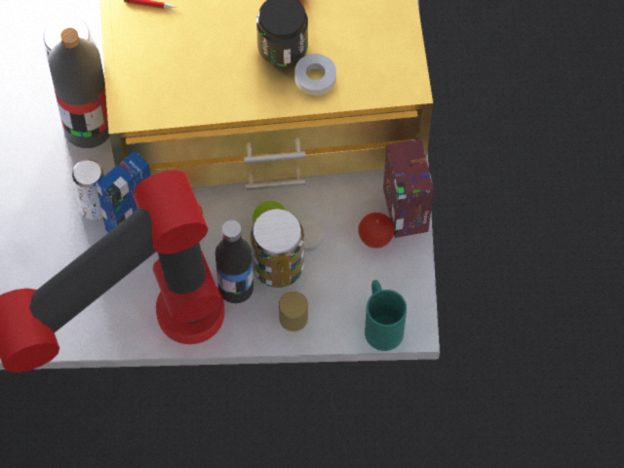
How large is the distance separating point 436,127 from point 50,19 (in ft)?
4.050

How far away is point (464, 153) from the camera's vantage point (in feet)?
15.039

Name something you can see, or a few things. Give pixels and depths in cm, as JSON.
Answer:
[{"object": "can", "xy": [88, 188], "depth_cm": 336.2}, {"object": "jar", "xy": [282, 31], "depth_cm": 327.4}]

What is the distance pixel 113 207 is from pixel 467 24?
162.5cm

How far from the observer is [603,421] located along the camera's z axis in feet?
14.130

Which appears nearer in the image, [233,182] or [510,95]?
[233,182]

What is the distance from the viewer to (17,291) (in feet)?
9.806

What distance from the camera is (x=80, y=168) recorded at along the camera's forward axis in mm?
3370

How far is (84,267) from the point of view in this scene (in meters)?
2.992

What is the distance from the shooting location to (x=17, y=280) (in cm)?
342.8

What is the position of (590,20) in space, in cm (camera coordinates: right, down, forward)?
(65.5, -50.1, 473.6)

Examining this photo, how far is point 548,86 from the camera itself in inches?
183.47

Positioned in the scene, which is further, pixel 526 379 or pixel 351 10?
pixel 526 379

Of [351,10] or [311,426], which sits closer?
[351,10]

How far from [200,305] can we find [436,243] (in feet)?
4.292

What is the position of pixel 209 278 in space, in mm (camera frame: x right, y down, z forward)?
(-167, 72, 3271)

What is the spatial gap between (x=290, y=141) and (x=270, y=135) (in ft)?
0.146

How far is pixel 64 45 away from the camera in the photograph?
327.9cm
